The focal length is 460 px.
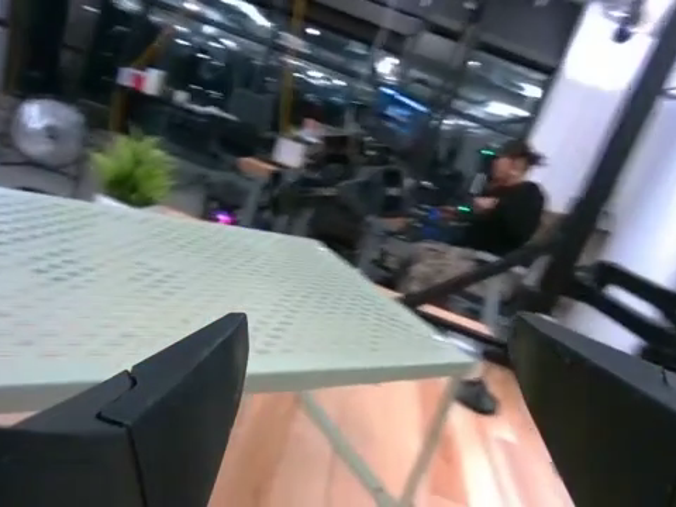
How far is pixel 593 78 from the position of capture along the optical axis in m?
3.249

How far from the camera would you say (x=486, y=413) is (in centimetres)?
60.3

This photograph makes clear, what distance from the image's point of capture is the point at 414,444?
19.08 inches

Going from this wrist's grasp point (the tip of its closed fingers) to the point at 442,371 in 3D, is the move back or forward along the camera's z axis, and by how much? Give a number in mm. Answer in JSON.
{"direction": "forward", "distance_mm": 217}

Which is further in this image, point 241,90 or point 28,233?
point 241,90

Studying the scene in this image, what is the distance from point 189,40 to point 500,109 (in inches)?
95.90

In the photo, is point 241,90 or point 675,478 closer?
point 675,478

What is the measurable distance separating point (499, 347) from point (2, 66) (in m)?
4.058

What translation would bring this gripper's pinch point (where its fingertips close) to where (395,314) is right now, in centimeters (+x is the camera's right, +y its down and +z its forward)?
(3.9, 3.3, 28.5)

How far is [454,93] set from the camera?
11.644ft

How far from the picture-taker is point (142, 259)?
315mm

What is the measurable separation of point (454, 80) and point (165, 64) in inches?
87.47

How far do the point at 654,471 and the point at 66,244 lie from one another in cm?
32.2

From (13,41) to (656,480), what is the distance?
14.306ft

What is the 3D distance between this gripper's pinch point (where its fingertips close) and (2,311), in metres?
0.187

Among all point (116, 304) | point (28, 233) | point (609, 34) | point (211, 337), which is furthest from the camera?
point (609, 34)

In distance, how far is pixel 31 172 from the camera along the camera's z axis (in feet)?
11.269

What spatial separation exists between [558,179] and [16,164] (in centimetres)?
407.2

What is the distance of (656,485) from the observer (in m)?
0.064

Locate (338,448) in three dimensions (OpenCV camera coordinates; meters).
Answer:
(0.001, 0.189, 0.439)

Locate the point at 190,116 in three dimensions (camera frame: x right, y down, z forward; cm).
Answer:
(-114.4, -106.8, 356.1)

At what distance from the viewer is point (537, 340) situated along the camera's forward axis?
0.094 metres

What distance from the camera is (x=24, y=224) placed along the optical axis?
30.6 centimetres

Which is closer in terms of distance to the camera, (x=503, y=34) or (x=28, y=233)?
(x=28, y=233)

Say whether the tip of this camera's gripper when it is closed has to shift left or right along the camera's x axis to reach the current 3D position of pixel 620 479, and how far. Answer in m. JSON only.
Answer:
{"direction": "right", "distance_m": 0.034}

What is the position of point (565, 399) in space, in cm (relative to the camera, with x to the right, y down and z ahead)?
(4.3, 2.7, 8.4)

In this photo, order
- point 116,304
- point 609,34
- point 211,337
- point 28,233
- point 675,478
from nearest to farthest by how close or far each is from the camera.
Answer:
1. point 675,478
2. point 211,337
3. point 116,304
4. point 28,233
5. point 609,34
